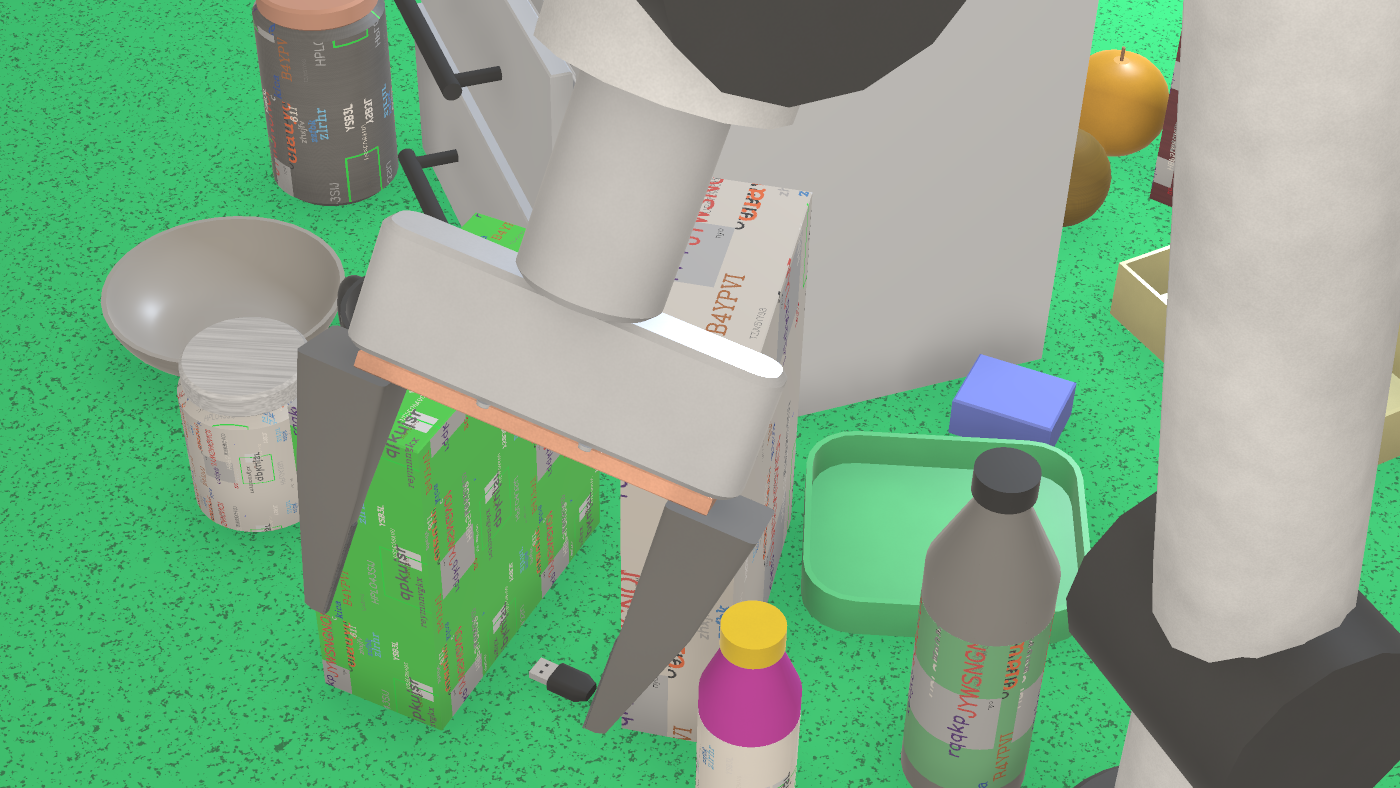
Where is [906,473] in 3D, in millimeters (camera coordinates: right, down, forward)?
(119, 46, 1258)

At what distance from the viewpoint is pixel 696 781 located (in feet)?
3.435

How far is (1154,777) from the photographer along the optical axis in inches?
36.72

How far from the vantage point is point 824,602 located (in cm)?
116.0

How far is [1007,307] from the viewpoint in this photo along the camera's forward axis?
1304mm

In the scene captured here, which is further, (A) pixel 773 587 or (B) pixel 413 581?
(A) pixel 773 587

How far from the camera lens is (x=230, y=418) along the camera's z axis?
1159 millimetres

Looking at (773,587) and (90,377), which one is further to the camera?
(90,377)

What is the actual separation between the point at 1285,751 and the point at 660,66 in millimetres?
425

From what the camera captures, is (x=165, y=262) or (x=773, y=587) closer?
(x=773, y=587)

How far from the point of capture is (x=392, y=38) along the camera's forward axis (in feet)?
5.269

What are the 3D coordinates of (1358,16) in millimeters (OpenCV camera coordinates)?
(194, -111, 644)

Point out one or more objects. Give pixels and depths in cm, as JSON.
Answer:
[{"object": "block", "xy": [1011, 403], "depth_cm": 127.0}, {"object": "bowl", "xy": [218, 283], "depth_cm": 137.0}]

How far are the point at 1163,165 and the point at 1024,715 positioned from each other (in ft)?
1.743

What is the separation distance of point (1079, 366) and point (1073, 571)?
18.1cm

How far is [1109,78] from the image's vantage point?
1.466 m

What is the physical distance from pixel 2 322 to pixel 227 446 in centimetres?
26.5

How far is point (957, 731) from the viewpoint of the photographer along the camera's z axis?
1.041 m
